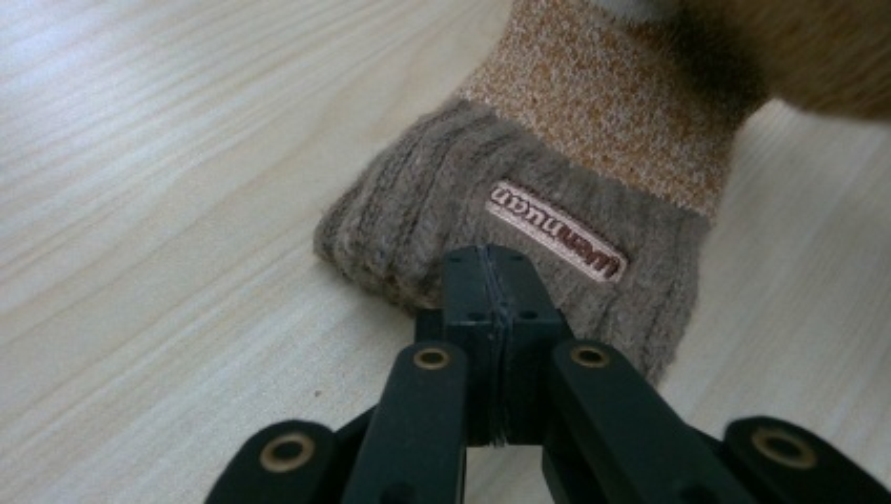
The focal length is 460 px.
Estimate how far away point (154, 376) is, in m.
0.12
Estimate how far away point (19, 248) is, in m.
0.13
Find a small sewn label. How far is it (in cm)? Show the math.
Pixel: (553, 229)
Endpoints: (494, 191), (620, 274)
Apparent span = sqrt((620 - 494)**2 + (274 - 191)**2) = 151 px
True span ~ 3.7 cm
Depth = focal length * true span / apparent span = 460 * 3.7 / 151 = 11.3 cm
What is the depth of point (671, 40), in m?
0.18
